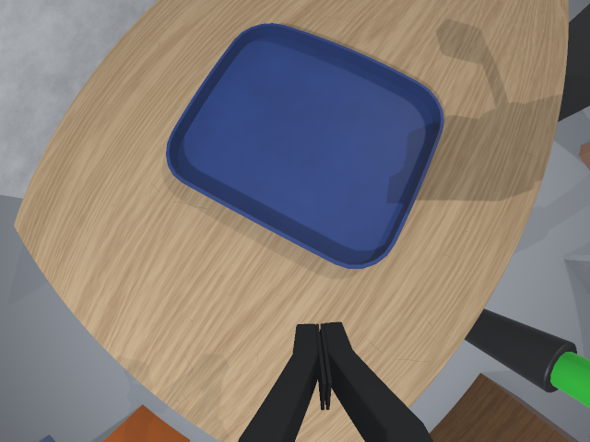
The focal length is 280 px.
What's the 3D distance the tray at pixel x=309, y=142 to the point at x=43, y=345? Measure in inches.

about 83.4 inches

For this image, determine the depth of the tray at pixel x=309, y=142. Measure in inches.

about 12.1 inches

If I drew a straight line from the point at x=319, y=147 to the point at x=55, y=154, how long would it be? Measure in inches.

about 16.7 inches

